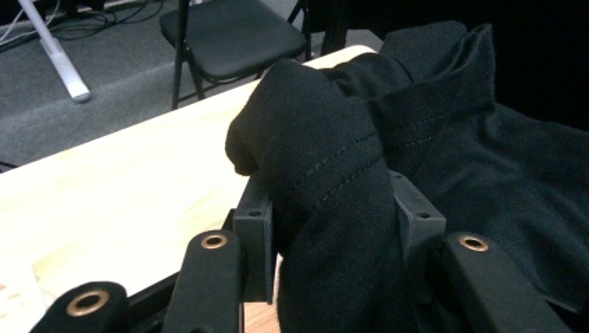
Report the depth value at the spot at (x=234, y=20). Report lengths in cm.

96.0 centimetres

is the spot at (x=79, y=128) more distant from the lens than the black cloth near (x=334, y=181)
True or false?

True

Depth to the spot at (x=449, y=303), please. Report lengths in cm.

6.2 centimetres

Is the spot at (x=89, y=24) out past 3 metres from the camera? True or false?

False

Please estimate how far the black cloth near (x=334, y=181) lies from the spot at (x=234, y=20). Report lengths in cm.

102.8 centimetres

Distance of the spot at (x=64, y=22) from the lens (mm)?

1589 millimetres

